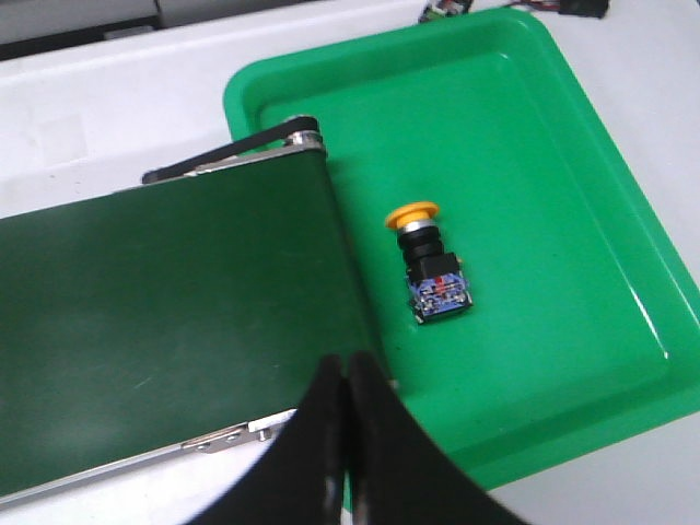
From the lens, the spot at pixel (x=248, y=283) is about 29.9 cm away.
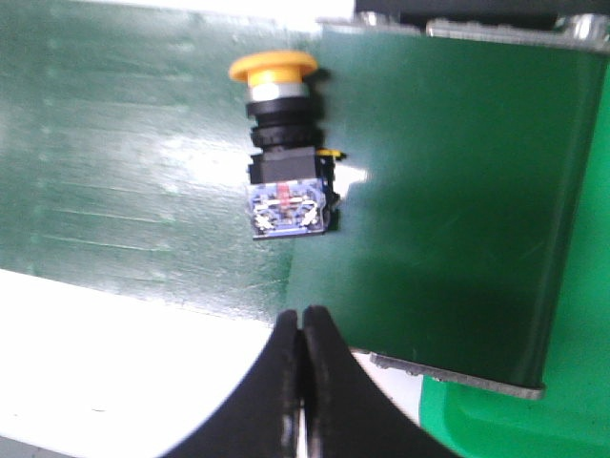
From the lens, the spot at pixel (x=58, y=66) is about 24.6 cm away.
